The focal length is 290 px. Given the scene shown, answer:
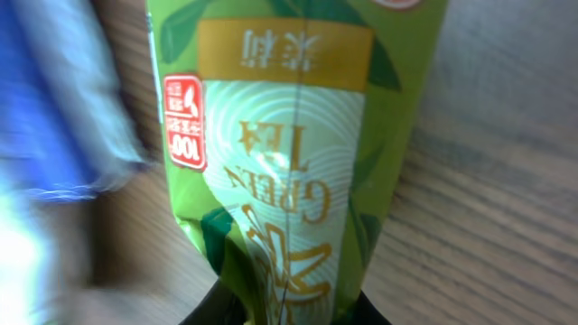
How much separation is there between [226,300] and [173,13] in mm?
59

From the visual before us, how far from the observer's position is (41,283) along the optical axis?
141 millimetres

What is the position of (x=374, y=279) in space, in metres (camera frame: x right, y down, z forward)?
(0.046, 0.062, 0.153)

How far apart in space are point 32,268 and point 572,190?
237 millimetres

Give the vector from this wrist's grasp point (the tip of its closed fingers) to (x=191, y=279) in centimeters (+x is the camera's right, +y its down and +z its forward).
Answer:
(-6.2, 4.3, 9.6)

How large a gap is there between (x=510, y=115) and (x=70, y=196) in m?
0.19

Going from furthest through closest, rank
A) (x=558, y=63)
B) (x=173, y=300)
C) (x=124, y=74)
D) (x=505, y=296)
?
(x=173, y=300) → (x=124, y=74) → (x=505, y=296) → (x=558, y=63)

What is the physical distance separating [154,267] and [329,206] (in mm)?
186

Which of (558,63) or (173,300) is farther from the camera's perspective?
(173,300)

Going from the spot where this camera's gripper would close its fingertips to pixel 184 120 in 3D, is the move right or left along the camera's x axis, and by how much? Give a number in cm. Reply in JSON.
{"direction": "left", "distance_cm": 2.0}

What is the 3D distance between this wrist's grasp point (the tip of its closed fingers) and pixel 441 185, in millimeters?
81

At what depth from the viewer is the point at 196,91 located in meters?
0.05

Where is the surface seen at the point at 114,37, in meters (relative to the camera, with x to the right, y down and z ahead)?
(-0.091, -0.065, 0.153)

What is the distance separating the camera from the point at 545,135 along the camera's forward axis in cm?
11.4

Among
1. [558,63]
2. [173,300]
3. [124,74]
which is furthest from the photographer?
[173,300]

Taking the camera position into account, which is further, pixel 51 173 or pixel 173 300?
pixel 173 300

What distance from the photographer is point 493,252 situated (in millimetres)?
132

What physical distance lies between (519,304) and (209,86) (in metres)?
0.17

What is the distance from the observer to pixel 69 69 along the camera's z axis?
5.01 inches

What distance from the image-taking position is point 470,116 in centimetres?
11.9

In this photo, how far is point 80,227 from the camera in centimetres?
20.7

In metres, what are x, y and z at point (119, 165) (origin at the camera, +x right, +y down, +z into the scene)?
(-0.084, 0.002, 0.146)

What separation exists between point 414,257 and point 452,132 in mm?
64

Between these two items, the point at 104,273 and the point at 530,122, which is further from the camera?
the point at 104,273

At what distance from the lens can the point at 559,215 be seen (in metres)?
0.12

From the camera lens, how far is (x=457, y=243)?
136 mm

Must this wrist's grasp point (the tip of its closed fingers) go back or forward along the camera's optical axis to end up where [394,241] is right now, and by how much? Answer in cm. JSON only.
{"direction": "forward", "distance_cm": 4.9}
